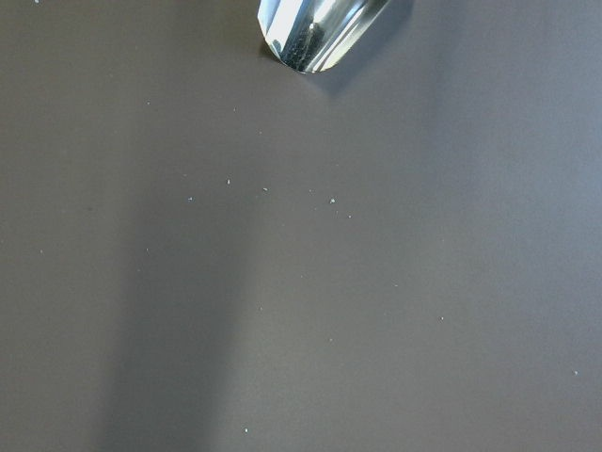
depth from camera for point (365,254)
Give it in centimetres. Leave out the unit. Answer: 33.3
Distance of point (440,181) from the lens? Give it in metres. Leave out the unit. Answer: 0.332
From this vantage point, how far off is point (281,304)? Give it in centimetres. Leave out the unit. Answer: 33.5
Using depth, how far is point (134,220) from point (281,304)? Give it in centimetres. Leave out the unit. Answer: 13.1
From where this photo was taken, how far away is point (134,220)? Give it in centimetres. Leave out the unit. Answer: 33.7
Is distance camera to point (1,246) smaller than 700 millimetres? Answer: Yes
